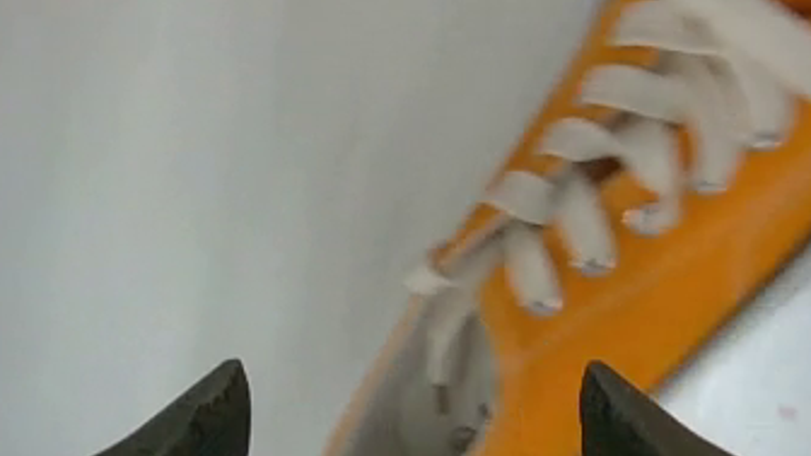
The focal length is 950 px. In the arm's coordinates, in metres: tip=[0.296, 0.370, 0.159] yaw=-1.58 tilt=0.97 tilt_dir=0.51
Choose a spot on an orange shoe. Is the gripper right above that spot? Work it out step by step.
Orange shoe: pixel (768, 78)
Where the gripper would land: (672, 308)
Error right in the image ≈ 0.027 m
Error up in the image ≈ 0.054 m
Image right, in the arm's axes = (cos(yaw), sin(yaw)) = (cos(-1.58), sin(-1.58)) = (-0.009, -1.000)
Image up, in the arm's axes = (-sin(yaw), cos(yaw)) = (1.000, -0.009)
Move = error right × image right + error up × image up = 0.027 × (-0.009, -1.000) + 0.054 × (1.000, -0.009) = (0.054, -0.027) m
Target = tip + move = (0.296, 0.370) + (0.054, -0.027) = (0.350, 0.343) m
Length of the move = √(0.054² + (-0.027)²) = 0.060 m
Lined up (within 0.02 m)? 0.060 ≥ 0.02, so no
